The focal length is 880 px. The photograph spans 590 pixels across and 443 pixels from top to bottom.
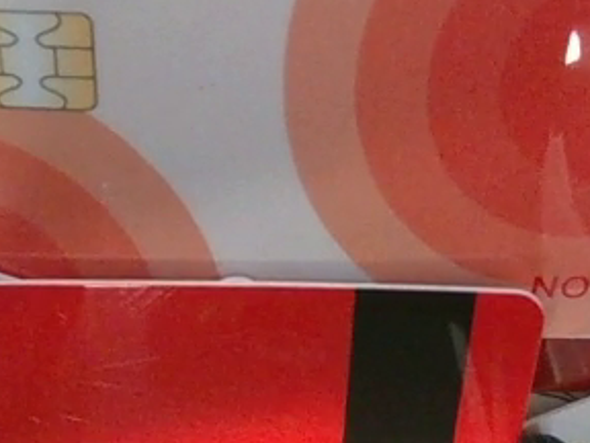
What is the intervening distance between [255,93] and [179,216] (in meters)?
0.013

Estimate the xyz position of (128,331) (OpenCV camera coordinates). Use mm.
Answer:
(-16, 10, 82)

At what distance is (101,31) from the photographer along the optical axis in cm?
6.9

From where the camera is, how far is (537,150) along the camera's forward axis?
74 mm

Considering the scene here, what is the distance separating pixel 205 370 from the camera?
0.277 ft

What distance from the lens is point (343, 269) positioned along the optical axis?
0.263ft

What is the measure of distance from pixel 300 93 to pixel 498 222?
0.021m

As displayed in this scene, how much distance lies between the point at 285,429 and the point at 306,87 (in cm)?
3.6

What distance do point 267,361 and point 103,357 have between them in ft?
0.051

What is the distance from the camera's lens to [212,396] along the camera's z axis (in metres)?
0.086

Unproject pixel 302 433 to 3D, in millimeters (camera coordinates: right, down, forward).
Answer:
(1, 21, 89)

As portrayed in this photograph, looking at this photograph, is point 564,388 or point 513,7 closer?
point 513,7

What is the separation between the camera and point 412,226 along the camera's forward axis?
0.078 m

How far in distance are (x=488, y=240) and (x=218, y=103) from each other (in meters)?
0.027

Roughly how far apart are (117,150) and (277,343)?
2.4 cm

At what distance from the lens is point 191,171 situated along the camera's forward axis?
0.246 ft

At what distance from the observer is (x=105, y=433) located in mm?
89

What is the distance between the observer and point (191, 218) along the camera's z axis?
77 millimetres

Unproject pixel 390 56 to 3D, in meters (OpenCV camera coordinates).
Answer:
(0.007, -0.013, 0.070)
